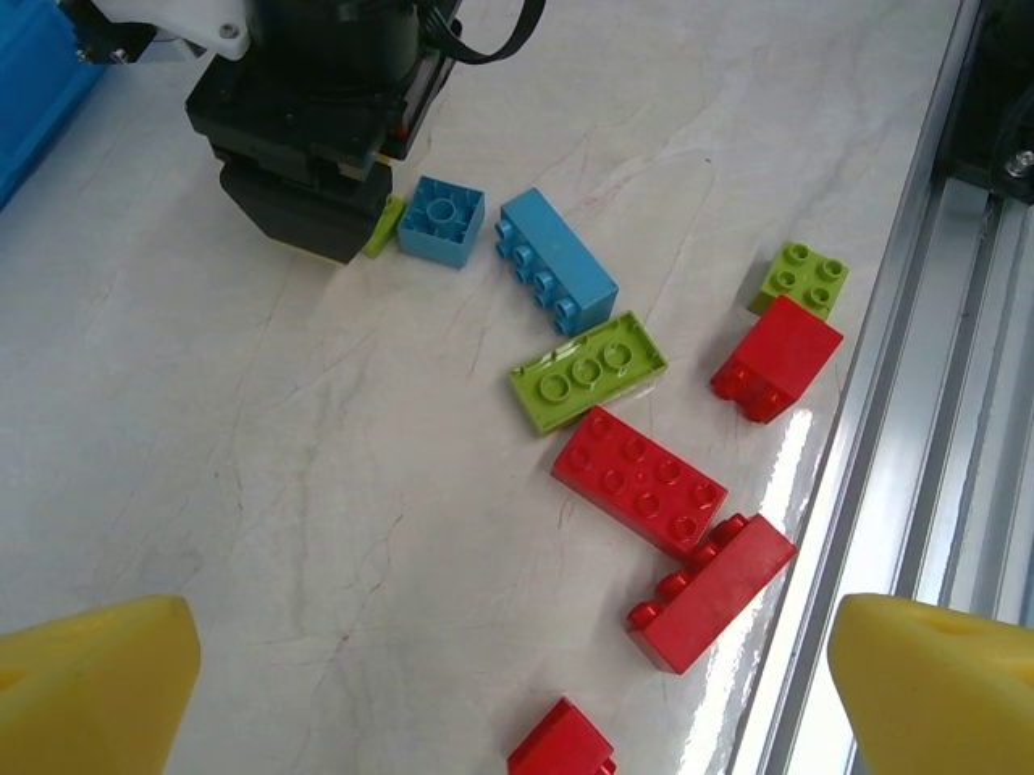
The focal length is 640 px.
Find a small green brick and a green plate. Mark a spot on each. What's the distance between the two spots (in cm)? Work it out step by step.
Small green brick: at (798, 278), depth: about 28.4 cm
Green plate: at (587, 372), depth: about 28.1 cm
Difference in the image plane: about 10.5 cm
Depth difference = 28.4 - 28.1 = 0.3 cm
Total distance = sqrt(difference in the image plane^2 + depth difference^2) = sqrt(10.5^2 + 0.3^2) = 10.5 cm
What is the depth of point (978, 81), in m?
0.34
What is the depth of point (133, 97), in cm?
34.4
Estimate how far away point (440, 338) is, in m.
0.29
